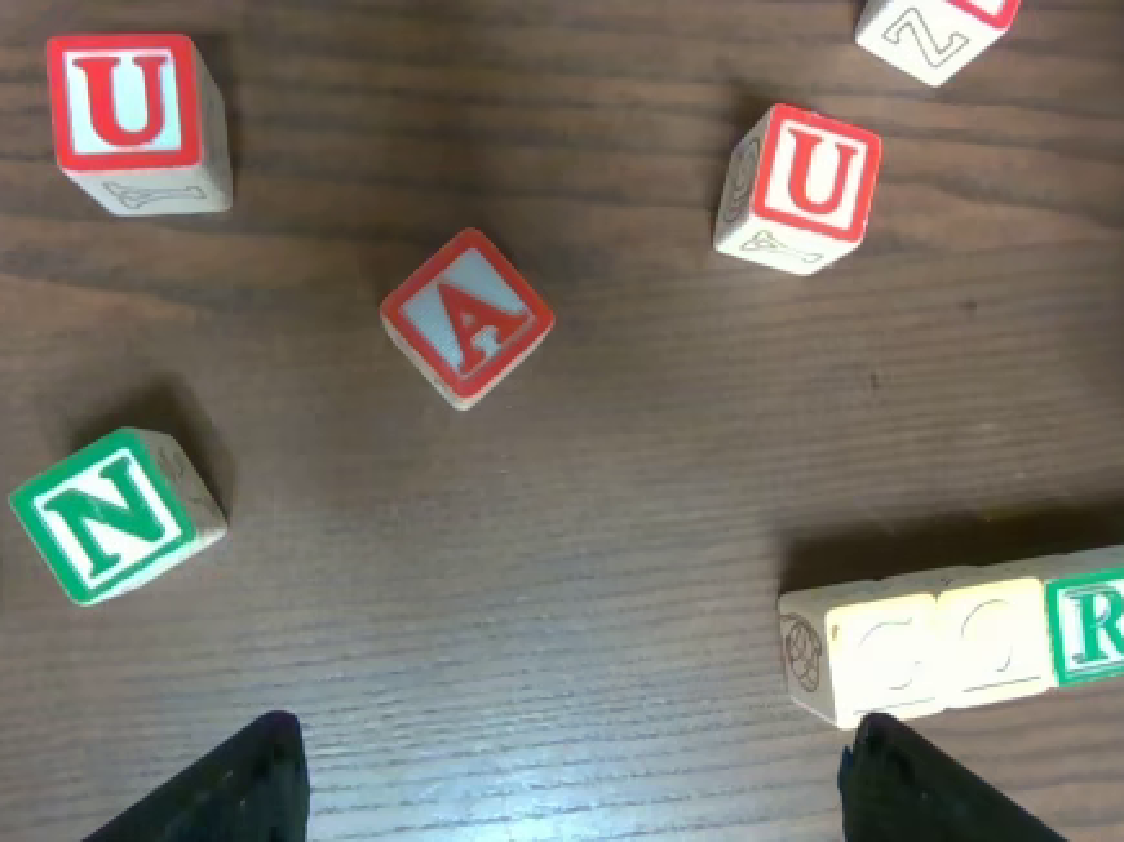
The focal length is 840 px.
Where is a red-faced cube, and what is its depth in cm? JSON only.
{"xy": [140, 143], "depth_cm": 18.1}
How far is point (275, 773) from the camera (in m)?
0.088
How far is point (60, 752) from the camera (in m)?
0.204
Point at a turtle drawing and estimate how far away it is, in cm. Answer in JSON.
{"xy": [802, 644], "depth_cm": 22.2}
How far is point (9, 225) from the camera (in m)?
0.205
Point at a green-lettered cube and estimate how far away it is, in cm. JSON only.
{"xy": [117, 512], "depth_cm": 17.9}
